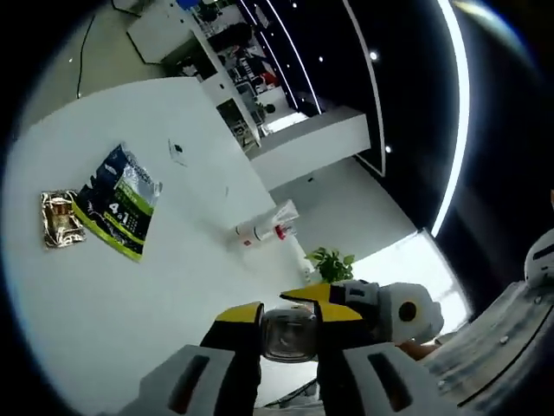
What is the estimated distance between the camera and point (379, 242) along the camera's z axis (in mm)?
2592

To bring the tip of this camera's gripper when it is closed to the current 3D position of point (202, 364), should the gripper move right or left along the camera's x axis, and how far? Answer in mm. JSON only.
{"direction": "left", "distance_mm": 27}

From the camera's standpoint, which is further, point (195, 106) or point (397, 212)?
point (397, 212)

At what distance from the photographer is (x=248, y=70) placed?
3.344 metres

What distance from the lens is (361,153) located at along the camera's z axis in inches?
140.65

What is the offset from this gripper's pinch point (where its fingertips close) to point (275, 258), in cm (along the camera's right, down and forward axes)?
(-3.8, 11.9, 65.7)

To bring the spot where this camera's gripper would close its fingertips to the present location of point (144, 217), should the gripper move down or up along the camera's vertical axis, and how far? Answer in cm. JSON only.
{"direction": "up", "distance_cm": 5.3}

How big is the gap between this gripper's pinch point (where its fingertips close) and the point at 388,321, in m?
0.138

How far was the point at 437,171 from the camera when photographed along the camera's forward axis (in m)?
1.782

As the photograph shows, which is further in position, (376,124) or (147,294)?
(376,124)

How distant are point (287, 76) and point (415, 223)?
556.1 cm

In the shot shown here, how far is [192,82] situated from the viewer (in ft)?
1.932

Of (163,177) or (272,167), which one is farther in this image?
(272,167)

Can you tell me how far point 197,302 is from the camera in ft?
0.810

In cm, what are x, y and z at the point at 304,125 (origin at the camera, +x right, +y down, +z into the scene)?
(31.6, -156.2, 274.3)

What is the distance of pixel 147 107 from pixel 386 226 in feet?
10.301

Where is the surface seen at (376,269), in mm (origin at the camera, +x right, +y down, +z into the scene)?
(1348, 746, 2409)

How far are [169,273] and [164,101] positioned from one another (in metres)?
0.447

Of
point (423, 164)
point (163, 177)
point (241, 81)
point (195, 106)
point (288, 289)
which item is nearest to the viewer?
point (163, 177)

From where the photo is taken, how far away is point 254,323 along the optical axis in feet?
0.261

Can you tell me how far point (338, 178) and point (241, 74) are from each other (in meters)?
3.502

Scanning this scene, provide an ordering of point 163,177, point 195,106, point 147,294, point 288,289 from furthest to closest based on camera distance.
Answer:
point 288,289
point 195,106
point 163,177
point 147,294

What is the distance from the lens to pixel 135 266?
16.4 cm

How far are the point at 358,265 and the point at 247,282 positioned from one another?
8.178 ft

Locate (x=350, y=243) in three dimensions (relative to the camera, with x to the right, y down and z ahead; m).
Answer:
(1.032, 0.373, 2.773)

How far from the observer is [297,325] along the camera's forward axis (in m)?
0.083

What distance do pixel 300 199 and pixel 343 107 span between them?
199.6 centimetres
